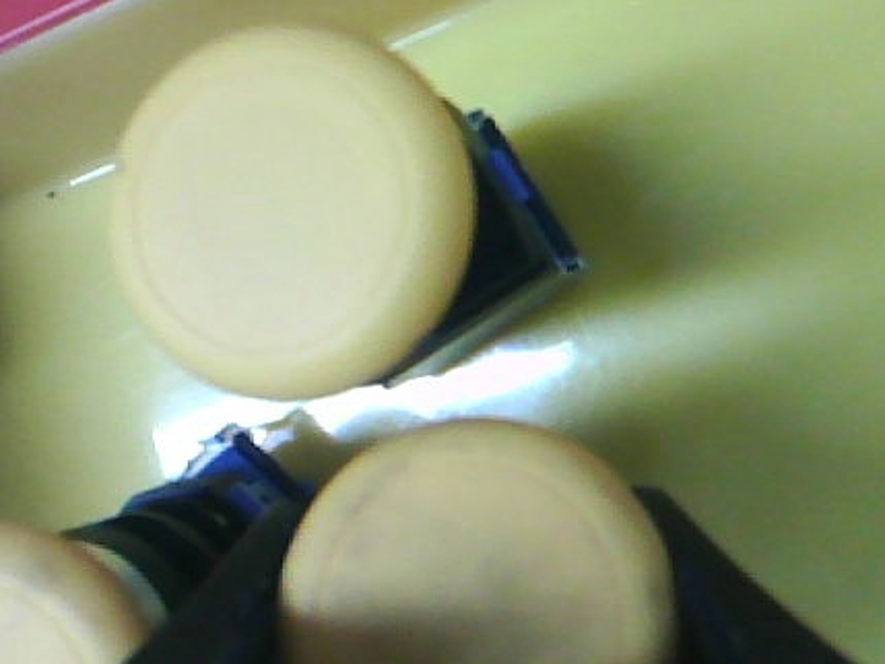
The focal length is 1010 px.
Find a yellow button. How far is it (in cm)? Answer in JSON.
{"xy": [293, 201], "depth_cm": 10.0}
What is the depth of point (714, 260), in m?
0.166
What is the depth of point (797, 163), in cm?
16.3
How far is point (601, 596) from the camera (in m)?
0.086
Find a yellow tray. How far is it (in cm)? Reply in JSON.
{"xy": [803, 71], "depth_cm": 16.4}
